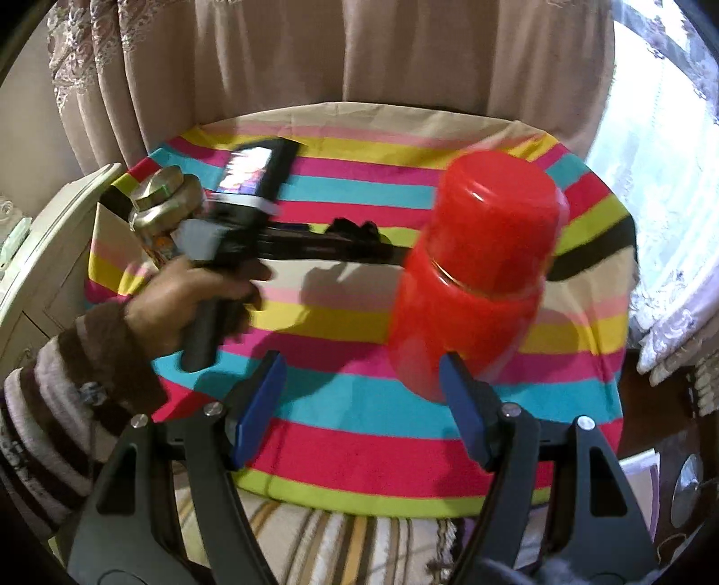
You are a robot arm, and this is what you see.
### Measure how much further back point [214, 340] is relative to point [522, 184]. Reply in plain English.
Point [214, 340] sits 0.078 metres further back.

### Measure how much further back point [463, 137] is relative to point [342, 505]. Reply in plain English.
Point [463, 137] sits 0.261 metres further back.

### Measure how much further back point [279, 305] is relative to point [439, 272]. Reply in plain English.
Point [279, 305] sits 0.182 metres further back.

